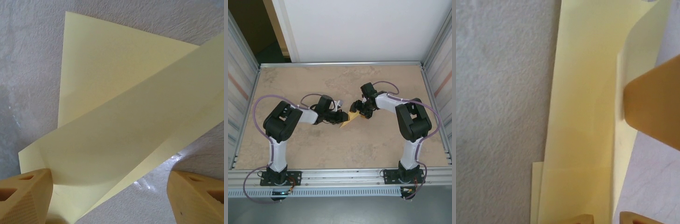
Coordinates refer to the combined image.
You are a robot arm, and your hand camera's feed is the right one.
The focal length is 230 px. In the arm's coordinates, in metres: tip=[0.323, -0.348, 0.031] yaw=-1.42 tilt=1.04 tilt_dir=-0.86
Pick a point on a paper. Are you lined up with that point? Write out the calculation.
Paper: pixel (581, 116)
Where the gripper would land if it went straight down: (578, 215)
Gap right in the picture ~ -0.002 m
Gap up in the picture ~ 0.044 m
Picture right, in the arm's axes = (cos(yaw), sin(yaw)) = (cos(-1.42), sin(-1.42)) = (0.150, -0.989)
Picture up, in the arm's axes = (-sin(yaw), cos(yaw)) = (0.989, 0.150)
Move = gap right * picture right + gap up * picture up = -0.002 * (0.150, -0.989) + 0.044 * (0.989, 0.150) = (0.043, 0.009) m
New position = tip + move = (0.323, -0.348) + (0.043, 0.009) = (0.366, -0.339) m
Distance to move = sqrt(0.043**2 + 0.009**2) = 0.044 m
Lined up (within 0.02 m)? 0.044 >= 0.02, so no
